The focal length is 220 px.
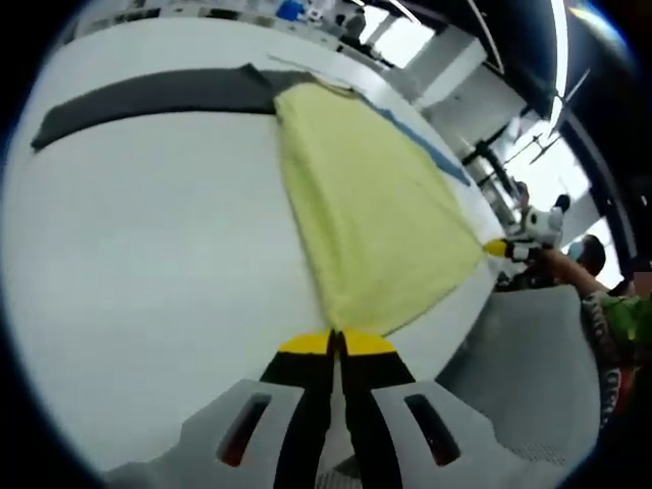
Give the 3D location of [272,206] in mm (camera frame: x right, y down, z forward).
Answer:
(-45, -24, 152)

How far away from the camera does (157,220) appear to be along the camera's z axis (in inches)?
3.90

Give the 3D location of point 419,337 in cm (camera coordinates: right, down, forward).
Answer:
(7.4, 8.5, 16.5)

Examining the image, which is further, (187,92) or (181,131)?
(187,92)

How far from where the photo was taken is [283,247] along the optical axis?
14.1cm

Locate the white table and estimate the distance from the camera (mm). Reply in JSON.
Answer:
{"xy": [153, 265], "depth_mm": 88}

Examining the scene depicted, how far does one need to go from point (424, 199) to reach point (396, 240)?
0.121 meters

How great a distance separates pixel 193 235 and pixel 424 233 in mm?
229

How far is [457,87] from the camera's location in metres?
3.157

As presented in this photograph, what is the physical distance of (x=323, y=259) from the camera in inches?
5.83

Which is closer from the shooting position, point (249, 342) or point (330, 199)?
point (249, 342)

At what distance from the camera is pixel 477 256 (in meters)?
0.318

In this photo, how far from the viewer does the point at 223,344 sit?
92mm

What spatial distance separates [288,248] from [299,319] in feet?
0.156

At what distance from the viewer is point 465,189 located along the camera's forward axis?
1.702 ft

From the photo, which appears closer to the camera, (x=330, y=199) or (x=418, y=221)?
(x=330, y=199)

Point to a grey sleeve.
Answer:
(153, 97)

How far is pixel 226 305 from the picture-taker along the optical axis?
10.3 cm

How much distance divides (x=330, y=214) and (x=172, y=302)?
12.4cm

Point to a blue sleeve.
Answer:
(423, 143)
